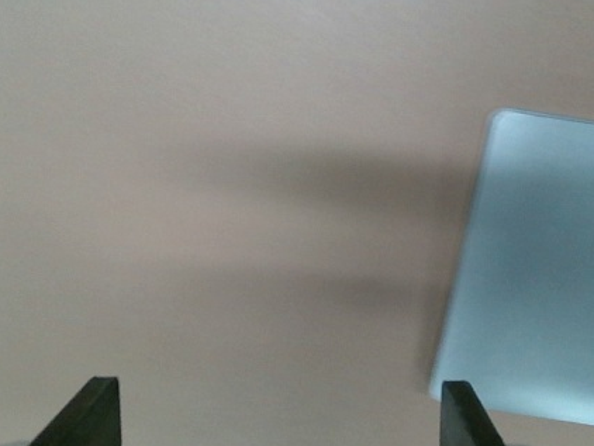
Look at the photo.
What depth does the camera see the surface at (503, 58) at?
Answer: 0.320 m
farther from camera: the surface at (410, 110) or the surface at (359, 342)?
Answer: the surface at (359, 342)
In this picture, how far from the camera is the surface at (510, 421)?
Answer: 0.396 m
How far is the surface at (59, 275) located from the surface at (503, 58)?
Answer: 0.330 m
